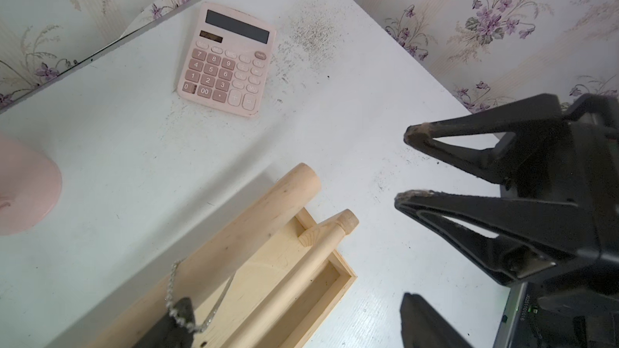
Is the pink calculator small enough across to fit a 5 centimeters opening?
No.
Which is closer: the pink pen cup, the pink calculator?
The pink pen cup.
